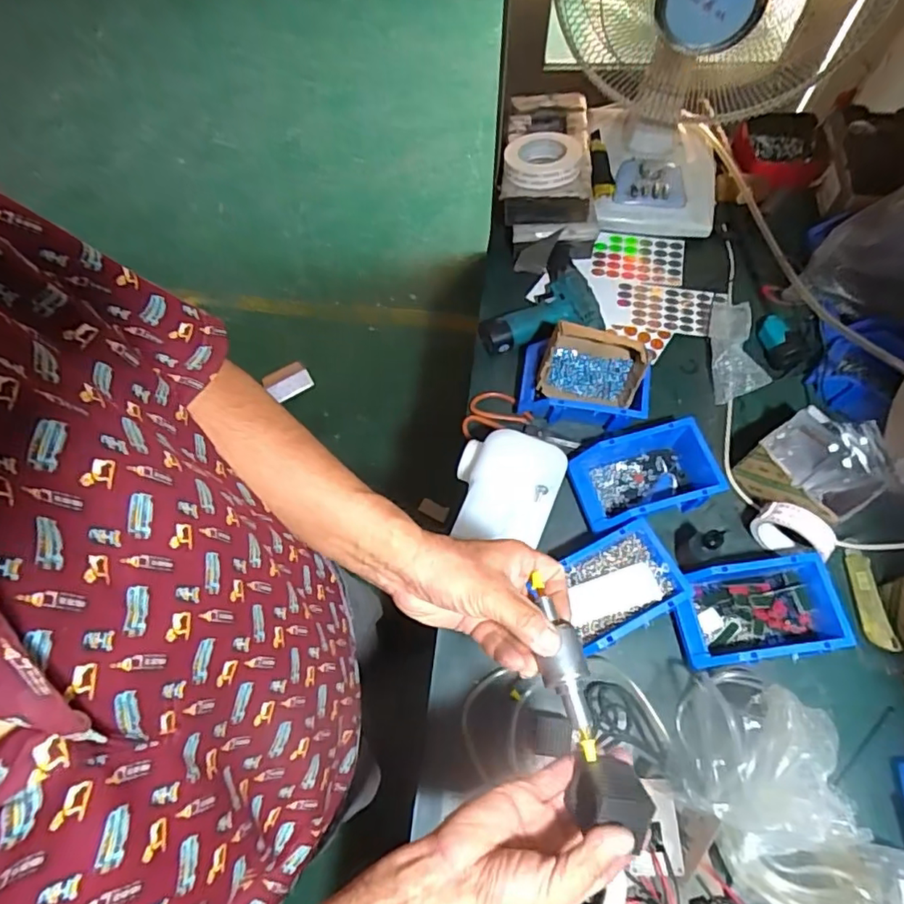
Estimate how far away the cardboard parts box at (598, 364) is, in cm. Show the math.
Opposite edges: (543, 356), (642, 380)
Real size ≈ 14.7 cm
Apparent size = sqrt((642 - 543)^2 + (380 - 356)^2) = 102 px
Focal length ≈ 570 px
Depth = focal length * real size / apparent size = 570 * 14.7 / 102 = 82.1 cm
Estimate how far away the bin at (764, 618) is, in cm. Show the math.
Opposite edges: (673, 624), (839, 599)
Real size ≈ 21.1 cm
Apparent size = sqrt((839 - 673)^2 + (624 - 599)^2) = 168 px
Depth = focal length * real size / apparent size = 570 * 21.1 / 168 = 71.6 cm
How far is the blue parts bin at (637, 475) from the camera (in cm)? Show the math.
Opposite edges: (574, 495), (714, 455)
Real size ≈ 20.4 cm
Apparent size = sqrt((714 - 574)^2 + (495 - 455)^2) = 146 px
Depth = focal length * real size / apparent size = 570 * 20.4 / 146 = 79.6 cm
